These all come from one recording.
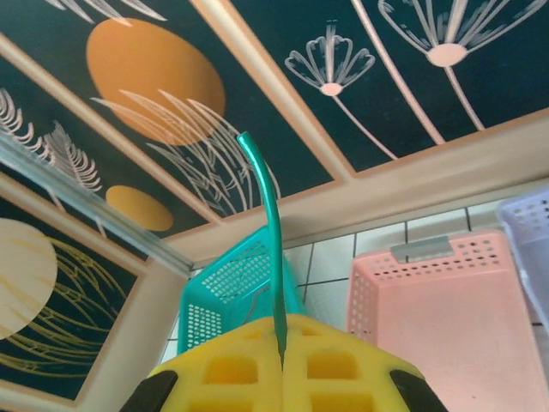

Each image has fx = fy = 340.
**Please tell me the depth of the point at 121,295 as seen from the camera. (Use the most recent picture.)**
869 mm.

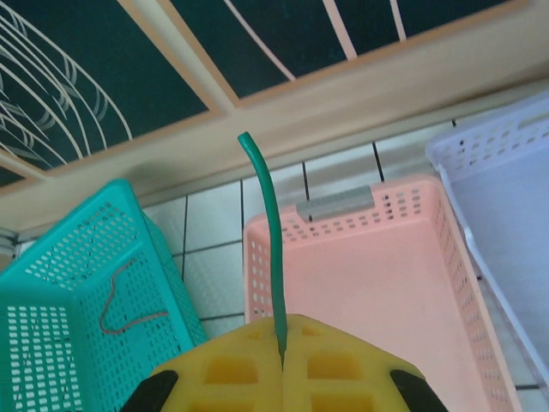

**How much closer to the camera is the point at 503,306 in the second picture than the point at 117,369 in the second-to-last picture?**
551 mm.

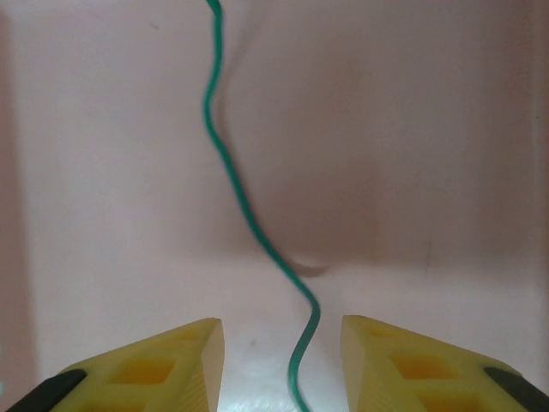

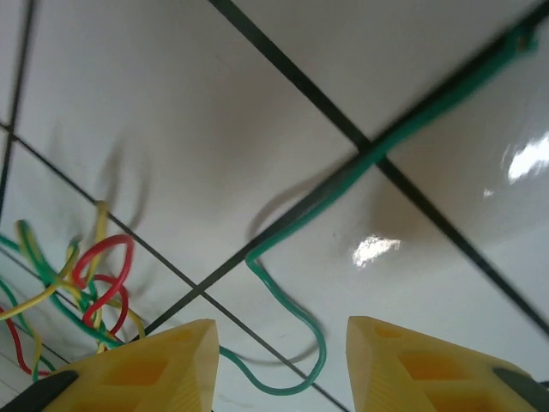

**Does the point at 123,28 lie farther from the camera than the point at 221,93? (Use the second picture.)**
Nope.

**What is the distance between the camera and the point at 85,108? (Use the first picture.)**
617 mm.

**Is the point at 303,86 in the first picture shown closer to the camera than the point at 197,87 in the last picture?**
Nope.

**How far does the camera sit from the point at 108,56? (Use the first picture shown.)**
518 mm.

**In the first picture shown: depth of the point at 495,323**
425 mm.

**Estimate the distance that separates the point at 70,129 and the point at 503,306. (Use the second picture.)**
525 mm.

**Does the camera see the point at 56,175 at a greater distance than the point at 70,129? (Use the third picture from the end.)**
Yep.

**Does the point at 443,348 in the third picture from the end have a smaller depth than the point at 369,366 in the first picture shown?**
Nope.

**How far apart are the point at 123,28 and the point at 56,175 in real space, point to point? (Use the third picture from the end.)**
321 mm.

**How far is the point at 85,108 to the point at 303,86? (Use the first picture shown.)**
410 mm.

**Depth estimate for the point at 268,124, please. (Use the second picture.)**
468 mm.

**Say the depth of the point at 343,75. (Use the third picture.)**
112 mm.

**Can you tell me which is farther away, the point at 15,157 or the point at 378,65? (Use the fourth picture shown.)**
The point at 15,157.

